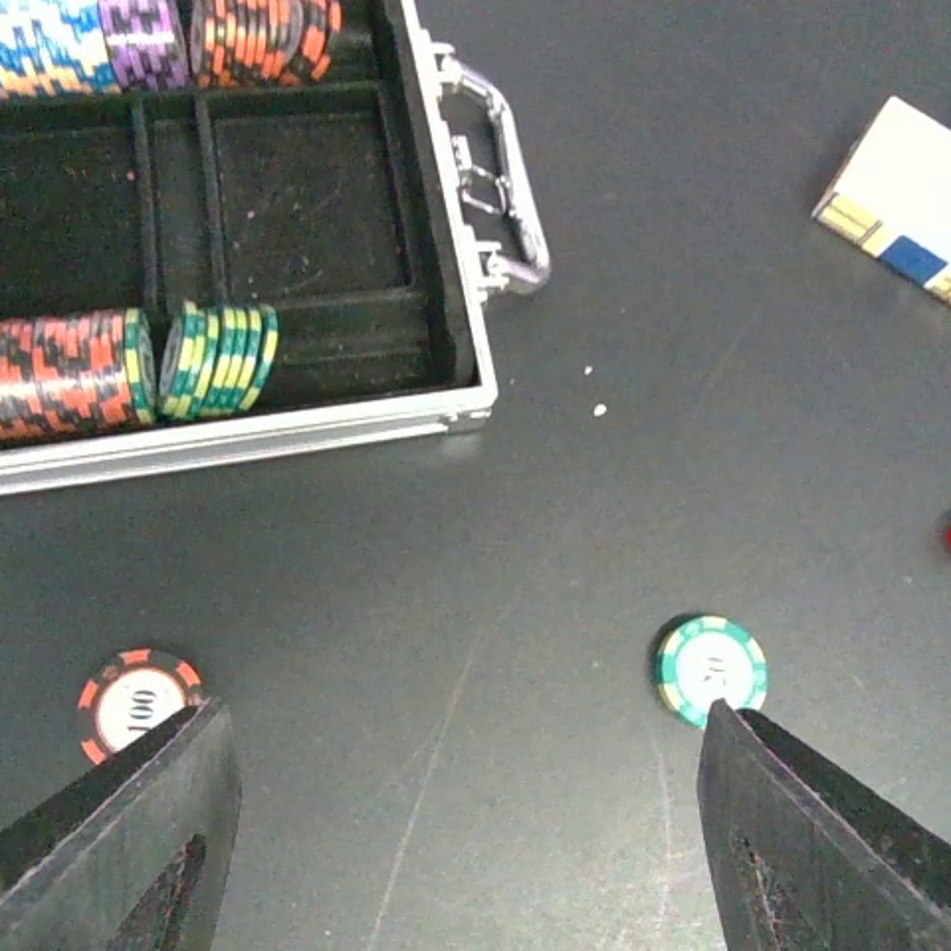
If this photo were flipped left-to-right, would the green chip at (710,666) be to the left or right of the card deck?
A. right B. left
A
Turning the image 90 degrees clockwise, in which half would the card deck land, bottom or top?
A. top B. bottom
B
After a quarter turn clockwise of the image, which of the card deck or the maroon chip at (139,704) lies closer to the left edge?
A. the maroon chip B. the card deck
A
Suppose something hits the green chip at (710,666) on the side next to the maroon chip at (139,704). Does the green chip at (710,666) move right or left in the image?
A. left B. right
B
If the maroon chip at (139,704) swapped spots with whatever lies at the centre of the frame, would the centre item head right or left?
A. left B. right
A
